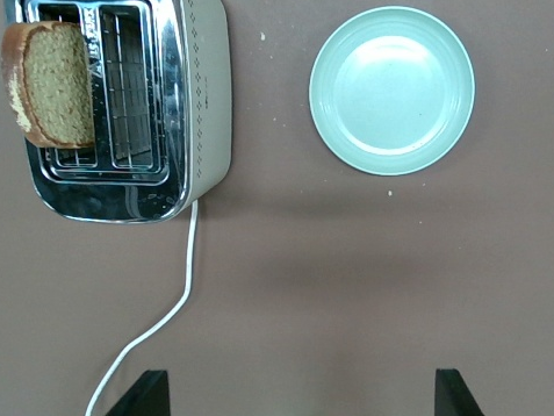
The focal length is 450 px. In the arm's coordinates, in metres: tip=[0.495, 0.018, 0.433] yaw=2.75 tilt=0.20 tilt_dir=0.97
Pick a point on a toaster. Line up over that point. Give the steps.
Toaster: at (155, 28)
Spot straight below the gripper: (338, 159)
Gap right in the picture ≈ -0.149 m
Gap up in the picture ≈ 0.148 m
Picture right, in the arm's axes = (cos(yaw), sin(yaw)) = (cos(2.75), sin(2.75)) = (-0.924, 0.382)
Picture up, in the arm's axes = (-sin(yaw), cos(yaw)) = (-0.382, -0.924)
Move = gap right × picture right + gap up × picture up = -0.149 × (-0.924, 0.382) + 0.148 × (-0.382, -0.924) = (0.081, -0.194) m
Goal = tip + move = (0.495, 0.018) + (0.081, -0.194) = (0.576, -0.176) m
Distance to move = √(0.081² + (-0.194)²) = 0.210 m
Lined up before moving (within 0.02 m)? 0.210 ≥ 0.02, so no
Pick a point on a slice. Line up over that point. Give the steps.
Slice: at (43, 52)
Spot straight below the gripper: (338, 159)
Gap right in the picture ≈ -0.232 m
Gap up in the picture ≈ 0.129 m
Picture right, in the arm's axes = (cos(yaw), sin(yaw)) = (cos(2.75), sin(2.75)) = (-0.924, 0.382)
Picture up, in the arm's axes = (-sin(yaw), cos(yaw)) = (-0.382, -0.924)
Move = gap right × picture right + gap up × picture up = -0.232 × (-0.924, 0.382) + 0.129 × (-0.382, -0.924) = (0.165, -0.208) m
Goal = tip + move = (0.495, 0.018) + (0.165, -0.208) = (0.660, -0.190) m
Distance to move = √(0.165² + (-0.208)²) = 0.265 m
Lined up before moving (within 0.02 m)? 0.265 ≥ 0.02, so no
